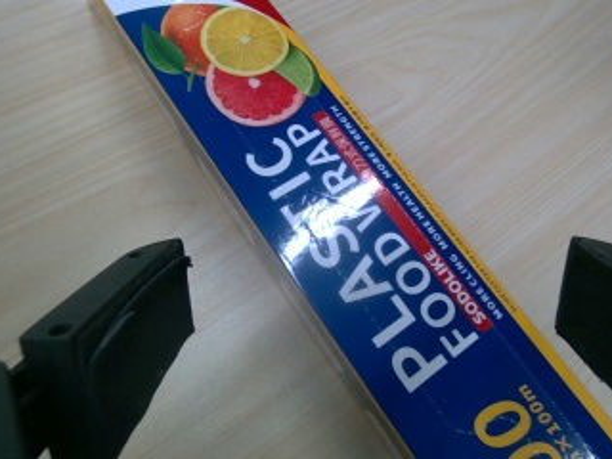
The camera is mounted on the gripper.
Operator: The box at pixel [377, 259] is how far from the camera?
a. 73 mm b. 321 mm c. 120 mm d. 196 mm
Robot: c
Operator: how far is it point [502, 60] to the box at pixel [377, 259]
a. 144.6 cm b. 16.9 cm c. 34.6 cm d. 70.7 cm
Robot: b
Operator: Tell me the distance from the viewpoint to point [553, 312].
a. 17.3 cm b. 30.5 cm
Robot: a
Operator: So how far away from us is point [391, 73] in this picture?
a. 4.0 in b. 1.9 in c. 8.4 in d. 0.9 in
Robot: c
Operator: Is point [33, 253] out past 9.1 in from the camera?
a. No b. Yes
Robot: a
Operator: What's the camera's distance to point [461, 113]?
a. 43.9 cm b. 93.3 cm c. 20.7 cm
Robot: c
